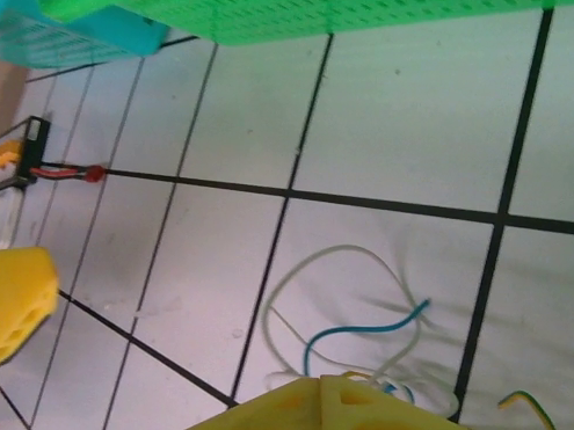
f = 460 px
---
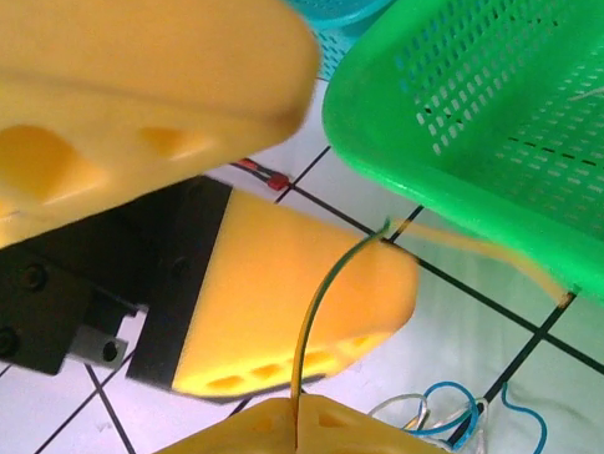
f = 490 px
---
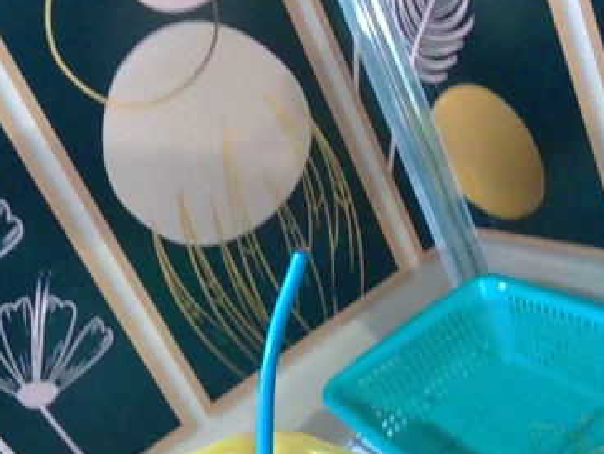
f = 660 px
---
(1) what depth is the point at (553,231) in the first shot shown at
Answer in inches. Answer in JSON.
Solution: {"value_in": 5.3}
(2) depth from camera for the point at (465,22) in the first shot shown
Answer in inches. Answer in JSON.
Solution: {"value_in": 6.9}
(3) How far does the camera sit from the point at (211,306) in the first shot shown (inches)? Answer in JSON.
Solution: {"value_in": 9.2}
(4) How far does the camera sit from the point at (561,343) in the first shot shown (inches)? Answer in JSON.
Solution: {"value_in": 4.9}
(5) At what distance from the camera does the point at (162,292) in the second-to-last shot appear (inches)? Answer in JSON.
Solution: {"value_in": 5.1}
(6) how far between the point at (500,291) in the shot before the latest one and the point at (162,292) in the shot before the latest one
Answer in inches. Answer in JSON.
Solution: {"value_in": 7.4}
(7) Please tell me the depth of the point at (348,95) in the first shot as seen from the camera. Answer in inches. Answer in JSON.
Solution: {"value_in": 8.1}
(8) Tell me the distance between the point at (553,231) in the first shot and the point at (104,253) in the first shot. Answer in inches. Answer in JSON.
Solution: {"value_in": 11.3}
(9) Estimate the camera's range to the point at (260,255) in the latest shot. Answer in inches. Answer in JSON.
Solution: {"value_in": 31.4}
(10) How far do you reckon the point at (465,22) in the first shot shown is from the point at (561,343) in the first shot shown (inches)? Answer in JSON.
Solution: {"value_in": 4.8}
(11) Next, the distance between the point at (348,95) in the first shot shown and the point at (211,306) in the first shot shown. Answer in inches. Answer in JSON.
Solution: {"value_in": 4.8}
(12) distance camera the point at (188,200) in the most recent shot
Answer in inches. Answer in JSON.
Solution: {"value_in": 29.3}
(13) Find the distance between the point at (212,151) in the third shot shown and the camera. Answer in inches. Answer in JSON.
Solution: {"value_in": 29.6}
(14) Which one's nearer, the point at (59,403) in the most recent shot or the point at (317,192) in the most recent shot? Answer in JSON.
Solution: {"value": "point at (59,403) in the most recent shot"}
